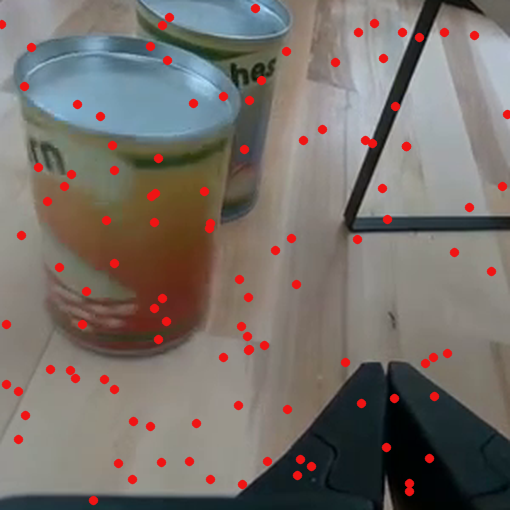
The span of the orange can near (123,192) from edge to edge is 60 millimeters.
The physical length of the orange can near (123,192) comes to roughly 113 millimeters.
